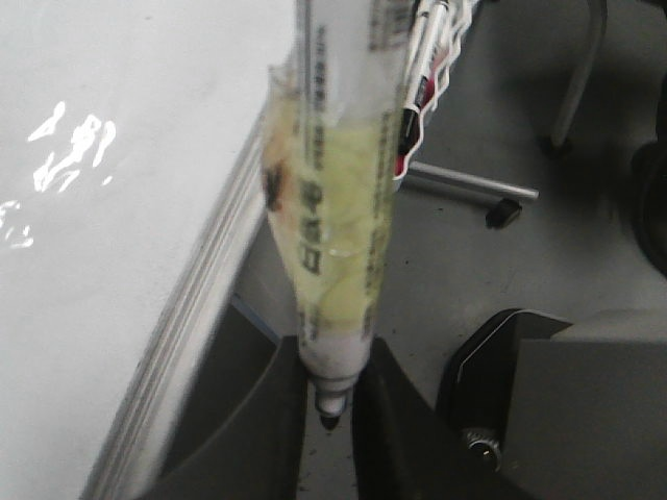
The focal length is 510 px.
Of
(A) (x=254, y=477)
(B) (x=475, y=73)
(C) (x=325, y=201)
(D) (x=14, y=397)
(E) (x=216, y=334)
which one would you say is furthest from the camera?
(B) (x=475, y=73)

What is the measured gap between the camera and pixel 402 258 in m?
1.091

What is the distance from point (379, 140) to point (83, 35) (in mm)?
129

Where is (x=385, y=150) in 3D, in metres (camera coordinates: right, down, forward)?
(0.008, -0.012, 0.081)

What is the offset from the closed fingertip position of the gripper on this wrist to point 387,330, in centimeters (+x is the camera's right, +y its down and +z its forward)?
(10.7, 17.1, 91.8)

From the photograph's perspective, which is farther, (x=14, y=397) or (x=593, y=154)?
(x=593, y=154)

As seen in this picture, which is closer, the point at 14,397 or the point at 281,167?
the point at 281,167

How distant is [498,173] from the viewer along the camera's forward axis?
115.6 cm

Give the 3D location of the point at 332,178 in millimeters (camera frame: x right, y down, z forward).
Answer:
(0, -8, 82)

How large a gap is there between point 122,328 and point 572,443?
59.5 cm

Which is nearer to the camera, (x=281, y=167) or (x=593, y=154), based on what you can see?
(x=281, y=167)

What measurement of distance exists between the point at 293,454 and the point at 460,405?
2.785 feet

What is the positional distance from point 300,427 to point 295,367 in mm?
10

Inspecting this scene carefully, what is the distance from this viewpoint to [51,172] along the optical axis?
15.7 cm

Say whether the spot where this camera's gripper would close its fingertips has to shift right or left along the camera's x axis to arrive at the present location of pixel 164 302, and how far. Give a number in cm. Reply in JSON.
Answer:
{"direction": "left", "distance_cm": 5.8}

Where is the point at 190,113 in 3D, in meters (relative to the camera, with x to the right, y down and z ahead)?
(-0.052, -0.042, 0.185)

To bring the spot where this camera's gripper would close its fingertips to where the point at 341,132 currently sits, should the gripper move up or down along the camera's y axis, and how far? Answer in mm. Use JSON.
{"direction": "up", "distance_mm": 48}

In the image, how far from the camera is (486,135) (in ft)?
3.918

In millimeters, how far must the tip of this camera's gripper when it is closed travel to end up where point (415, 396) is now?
33

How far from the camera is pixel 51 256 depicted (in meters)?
0.156

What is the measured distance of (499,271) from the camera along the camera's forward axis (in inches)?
42.09

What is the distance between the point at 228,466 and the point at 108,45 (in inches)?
5.83

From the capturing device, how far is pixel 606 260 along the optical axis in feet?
3.524

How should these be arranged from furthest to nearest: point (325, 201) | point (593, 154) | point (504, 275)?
1. point (593, 154)
2. point (504, 275)
3. point (325, 201)

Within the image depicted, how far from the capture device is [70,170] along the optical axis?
0.160 meters

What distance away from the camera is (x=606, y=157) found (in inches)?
45.43

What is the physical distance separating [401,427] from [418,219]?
1.063 m
